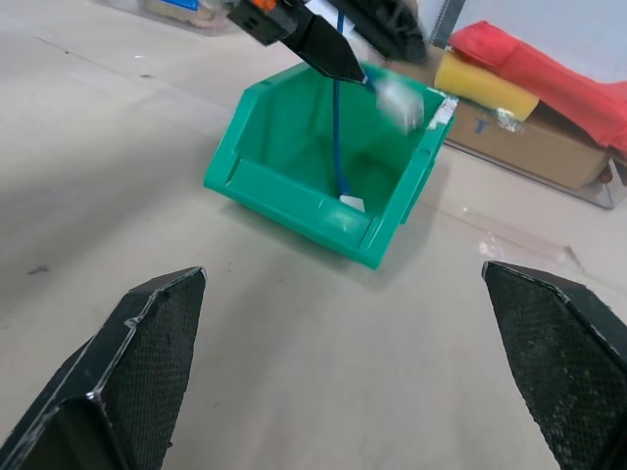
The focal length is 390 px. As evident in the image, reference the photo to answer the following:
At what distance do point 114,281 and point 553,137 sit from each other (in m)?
0.41

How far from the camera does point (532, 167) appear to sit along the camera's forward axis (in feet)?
1.32

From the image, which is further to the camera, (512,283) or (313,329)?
(313,329)

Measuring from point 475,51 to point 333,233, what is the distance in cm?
27.6

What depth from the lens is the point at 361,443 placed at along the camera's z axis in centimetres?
16.4

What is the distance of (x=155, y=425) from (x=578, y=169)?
451mm

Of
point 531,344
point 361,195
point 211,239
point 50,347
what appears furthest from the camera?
point 361,195

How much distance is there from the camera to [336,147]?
0.30 meters

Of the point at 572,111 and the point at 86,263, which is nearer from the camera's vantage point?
the point at 86,263

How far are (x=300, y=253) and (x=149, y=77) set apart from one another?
0.28m

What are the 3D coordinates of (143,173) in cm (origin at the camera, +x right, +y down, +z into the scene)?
(-11.4, -4.3, 26.8)

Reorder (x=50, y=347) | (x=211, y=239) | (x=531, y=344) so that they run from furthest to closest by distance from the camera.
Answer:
(x=211, y=239) > (x=50, y=347) > (x=531, y=344)

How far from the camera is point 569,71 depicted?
1.148 ft

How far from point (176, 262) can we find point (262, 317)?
58mm

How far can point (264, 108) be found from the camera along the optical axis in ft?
0.77

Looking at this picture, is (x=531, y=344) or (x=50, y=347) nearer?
(x=531, y=344)

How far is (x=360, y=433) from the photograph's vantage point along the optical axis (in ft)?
0.55

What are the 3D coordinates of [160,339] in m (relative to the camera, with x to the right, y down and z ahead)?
(-0.028, 0.020, 0.073)

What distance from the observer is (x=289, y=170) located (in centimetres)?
28.6

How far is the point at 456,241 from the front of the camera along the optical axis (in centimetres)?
29.4

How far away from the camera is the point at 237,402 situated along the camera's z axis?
164 millimetres

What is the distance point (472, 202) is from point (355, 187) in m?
0.12

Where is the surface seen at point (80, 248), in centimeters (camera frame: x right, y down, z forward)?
(-12.3, 0.7, 20.8)
